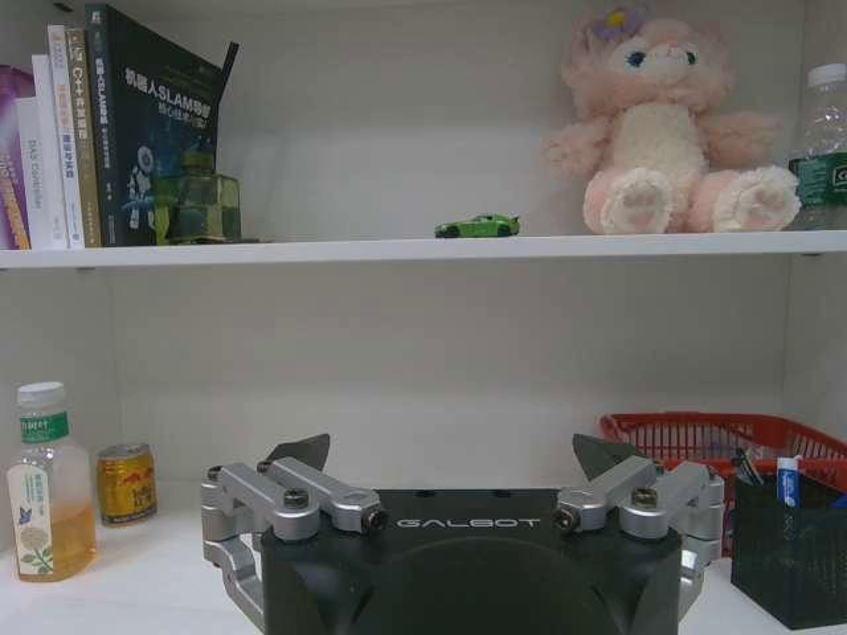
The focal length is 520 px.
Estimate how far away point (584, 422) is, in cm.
72.8
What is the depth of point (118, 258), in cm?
51.4
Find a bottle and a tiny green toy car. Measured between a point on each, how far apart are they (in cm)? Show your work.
Bottle: at (46, 483), depth ≈ 52.6 cm
Tiny green toy car: at (477, 225), depth ≈ 49.7 cm
Gap in the image plane ≈ 50.4 cm
Depth gap = 52.6 - 49.7 = 2.9 cm
Straight-line distance = √(gap in the image plane² + depth gap²) = √(50.4² + 2.9²) = 50.5 cm
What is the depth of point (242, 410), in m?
0.777
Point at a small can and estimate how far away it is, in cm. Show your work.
Position in the image: (127, 483)
Edges: (123, 444), (128, 521)
Apparent size = √((128 - 123)² + (521 - 444)²) = 77 px
Physical size ≈ 9.6 cm
Distance = focal length × physical size / apparent size = 520 × 9.6 / 77 = 64.8 cm
